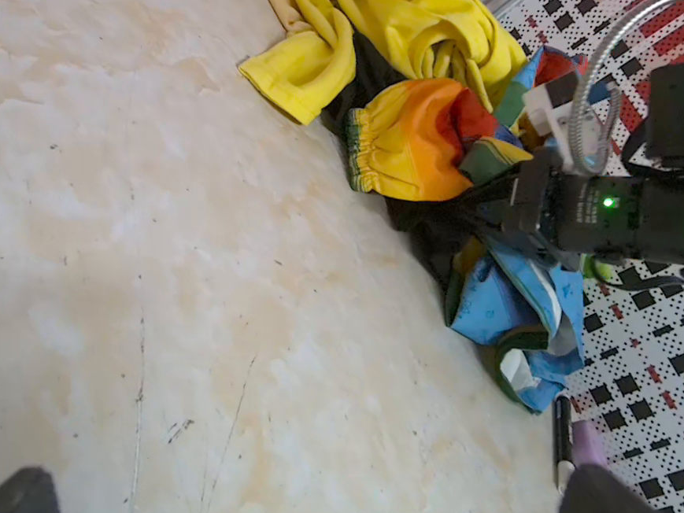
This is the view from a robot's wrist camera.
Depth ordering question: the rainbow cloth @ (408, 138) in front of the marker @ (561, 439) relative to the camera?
yes

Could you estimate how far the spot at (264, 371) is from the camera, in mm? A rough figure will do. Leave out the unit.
289

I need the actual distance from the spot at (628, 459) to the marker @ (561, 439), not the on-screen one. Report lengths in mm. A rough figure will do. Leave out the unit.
205

